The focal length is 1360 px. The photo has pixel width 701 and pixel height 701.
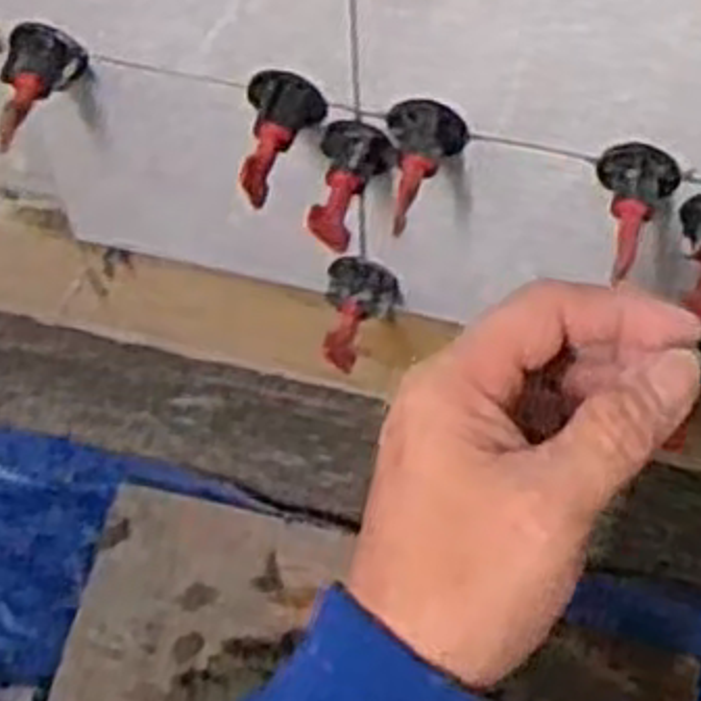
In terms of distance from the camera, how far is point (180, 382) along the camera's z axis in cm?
86.8

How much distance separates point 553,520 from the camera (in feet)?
1.208

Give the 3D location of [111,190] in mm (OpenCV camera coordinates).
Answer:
(-112, -76, 645)

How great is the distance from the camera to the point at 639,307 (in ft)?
1.329

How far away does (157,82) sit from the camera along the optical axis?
1.838 feet

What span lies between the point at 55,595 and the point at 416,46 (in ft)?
2.056

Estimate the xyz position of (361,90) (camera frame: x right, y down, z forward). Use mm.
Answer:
(4, -101, 522)

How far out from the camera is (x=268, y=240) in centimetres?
63.8

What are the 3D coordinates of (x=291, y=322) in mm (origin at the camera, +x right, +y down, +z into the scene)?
(-31, -15, 719)

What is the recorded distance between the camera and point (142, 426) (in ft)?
3.141

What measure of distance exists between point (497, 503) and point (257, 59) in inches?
9.07

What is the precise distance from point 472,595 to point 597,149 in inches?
8.50

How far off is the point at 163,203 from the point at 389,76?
6.57 inches

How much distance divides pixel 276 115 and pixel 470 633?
24.0 cm

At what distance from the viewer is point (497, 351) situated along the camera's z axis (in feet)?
1.280

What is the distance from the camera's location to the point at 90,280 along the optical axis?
72.2 cm

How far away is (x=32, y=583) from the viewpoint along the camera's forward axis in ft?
3.303
